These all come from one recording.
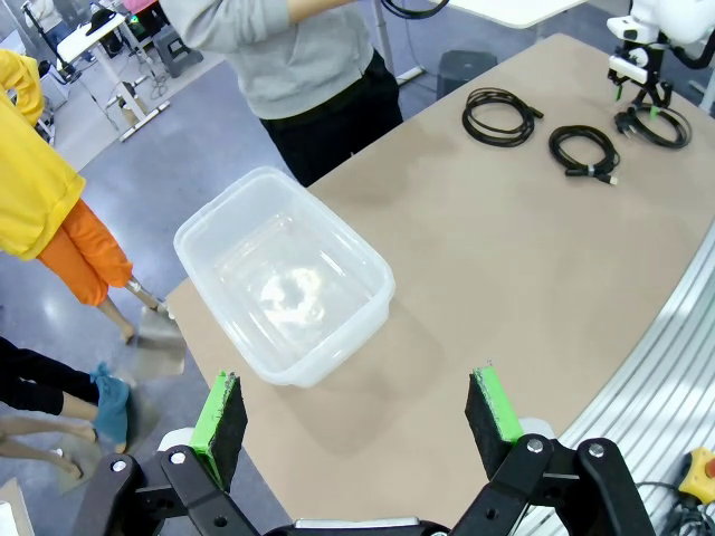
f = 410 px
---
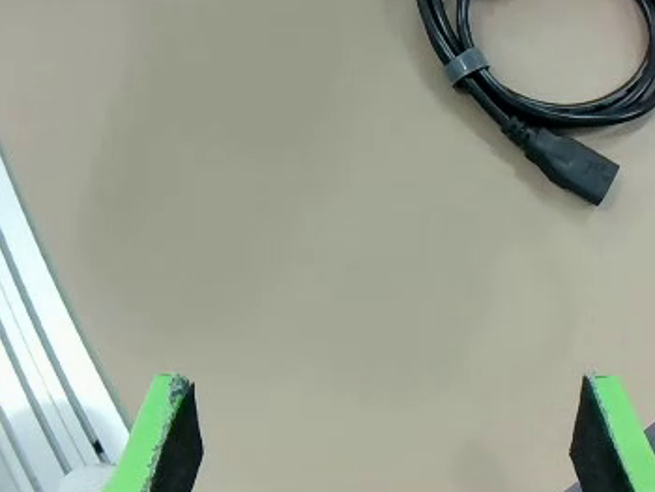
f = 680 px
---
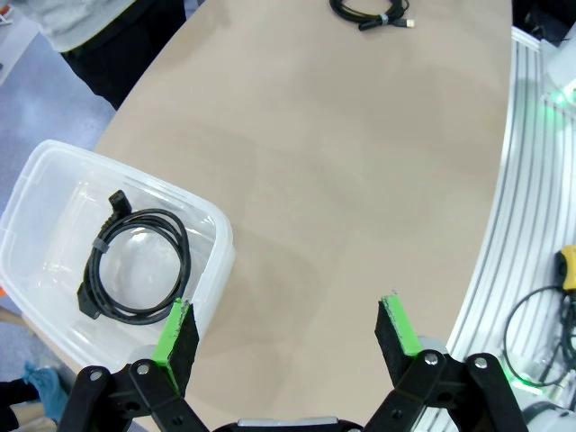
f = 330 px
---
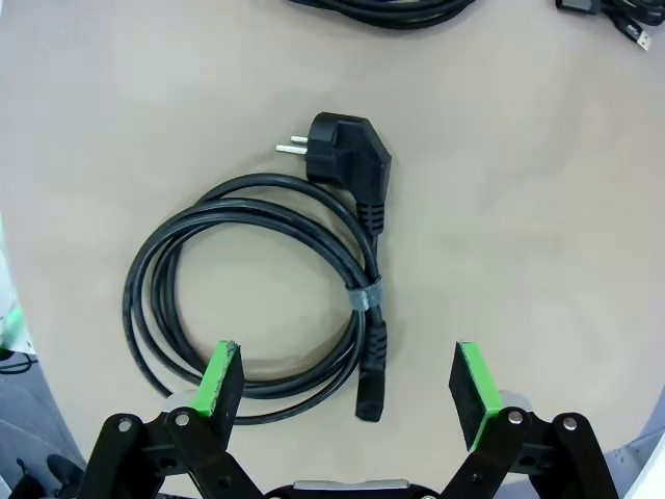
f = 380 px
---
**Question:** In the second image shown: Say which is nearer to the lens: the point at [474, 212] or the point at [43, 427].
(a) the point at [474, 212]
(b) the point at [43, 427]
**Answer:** a

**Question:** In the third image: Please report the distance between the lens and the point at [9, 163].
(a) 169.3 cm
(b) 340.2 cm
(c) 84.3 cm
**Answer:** a

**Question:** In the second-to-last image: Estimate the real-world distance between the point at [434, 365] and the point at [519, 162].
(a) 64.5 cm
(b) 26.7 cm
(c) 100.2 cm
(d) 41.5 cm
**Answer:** a

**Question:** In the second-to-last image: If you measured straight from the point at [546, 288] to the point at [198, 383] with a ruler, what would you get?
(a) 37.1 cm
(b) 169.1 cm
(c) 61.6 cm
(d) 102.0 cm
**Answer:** c

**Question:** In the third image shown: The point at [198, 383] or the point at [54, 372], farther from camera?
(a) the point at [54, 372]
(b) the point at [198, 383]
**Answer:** a

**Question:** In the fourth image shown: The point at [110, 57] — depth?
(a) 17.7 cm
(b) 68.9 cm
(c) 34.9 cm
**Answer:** a

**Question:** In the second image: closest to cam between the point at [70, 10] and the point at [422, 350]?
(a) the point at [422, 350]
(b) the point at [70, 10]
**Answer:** a

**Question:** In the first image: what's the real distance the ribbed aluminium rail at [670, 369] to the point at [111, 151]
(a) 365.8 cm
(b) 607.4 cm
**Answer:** a

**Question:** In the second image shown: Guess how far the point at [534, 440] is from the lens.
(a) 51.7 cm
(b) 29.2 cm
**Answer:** b

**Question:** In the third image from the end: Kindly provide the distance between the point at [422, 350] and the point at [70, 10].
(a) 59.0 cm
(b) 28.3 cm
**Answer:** b

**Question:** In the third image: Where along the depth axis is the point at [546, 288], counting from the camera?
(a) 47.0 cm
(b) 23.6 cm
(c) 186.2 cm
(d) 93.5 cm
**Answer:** a

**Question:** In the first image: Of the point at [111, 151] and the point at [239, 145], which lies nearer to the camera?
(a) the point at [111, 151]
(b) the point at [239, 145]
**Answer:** b

